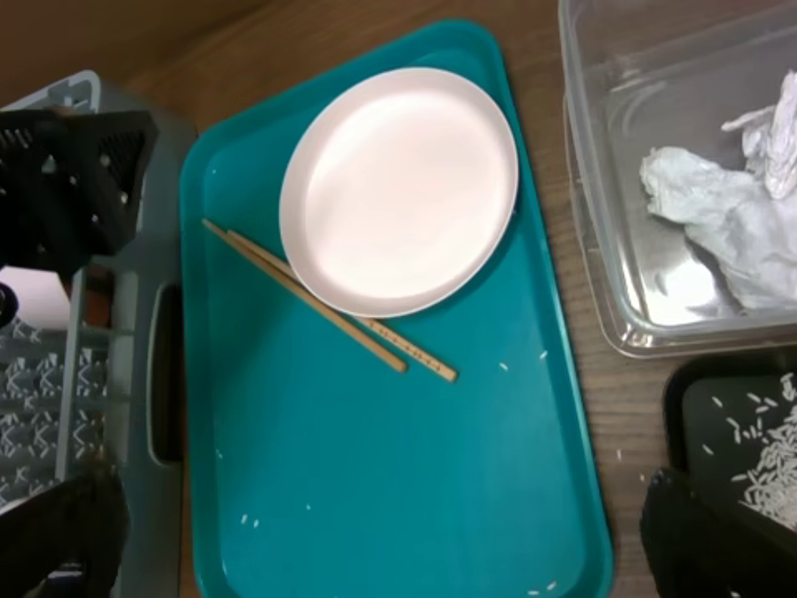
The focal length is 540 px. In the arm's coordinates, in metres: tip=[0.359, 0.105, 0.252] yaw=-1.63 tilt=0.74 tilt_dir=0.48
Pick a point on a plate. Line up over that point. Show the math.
Plate: pixel (404, 166)
Spot straight below the gripper: (564, 431)
Offset right in the picture ≈ -0.105 m
Offset up in the picture ≈ 0.189 m
Picture right, in the arm's axes = (cos(yaw), sin(yaw)) = (cos(-1.63), sin(-1.63)) = (-0.059, -0.998)
Picture up, in the arm's axes = (-sin(yaw), cos(yaw)) = (0.998, -0.059)
Move = offset right × picture right + offset up × picture up = -0.105 × (-0.059, -0.998) + 0.189 × (0.998, -0.059) = (0.195, 0.094) m
Goal = tip + move = (0.359, 0.105) + (0.195, 0.094) = (0.554, 0.199) m
Length of the move = √(0.195² + 0.094²) = 0.216 m
Lined up already (within 0.02 m)? 0.216 ≥ 0.02, so no
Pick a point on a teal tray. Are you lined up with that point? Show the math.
Teal tray: pixel (392, 484)
Spot straight below the gripper: (564, 431)
Offset right in the picture ≈ -0.115 m
Offset up in the picture ≈ -0.038 m
Picture right, in the arm's axes = (cos(yaw), sin(yaw)) = (cos(-1.63), sin(-1.63)) = (-0.059, -0.998)
Picture up, in the arm's axes = (-sin(yaw), cos(yaw)) = (0.998, -0.059)
Move = offset right × picture right + offset up × picture up = -0.115 × (-0.059, -0.998) + (-0.038) × (0.998, -0.059) = (-0.031, 0.117) m
Goal = tip + move = (0.359, 0.105) + (-0.031, 0.117) = (0.328, 0.222) m
Length of the move = √((-0.031)² + 0.117²) = 0.121 m
Lined up (within 0.02 m)? 0.121 ≥ 0.02, so no
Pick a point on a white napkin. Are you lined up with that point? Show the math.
White napkin: pixel (779, 216)
Spot straight below the gripper: (564, 431)
Offset right in the picture ≈ 0.111 m
Offset up in the picture ≈ 0.108 m
Picture right, in the arm's axes = (cos(yaw), sin(yaw)) = (cos(-1.63), sin(-1.63)) = (-0.059, -0.998)
Picture up, in the arm's axes = (-sin(yaw), cos(yaw)) = (0.998, -0.059)
Move = offset right × picture right + offset up × picture up = 0.111 × (-0.059, -0.998) + 0.108 × (0.998, -0.059) = (0.101, -0.117) m
Goal = tip + move = (0.359, 0.105) + (0.101, -0.117) = (0.460, -0.012) m
Length of the move = √(0.101² + (-0.117)²) = 0.155 m
Lined up (within 0.02 m)? 0.155 ≥ 0.02, so no
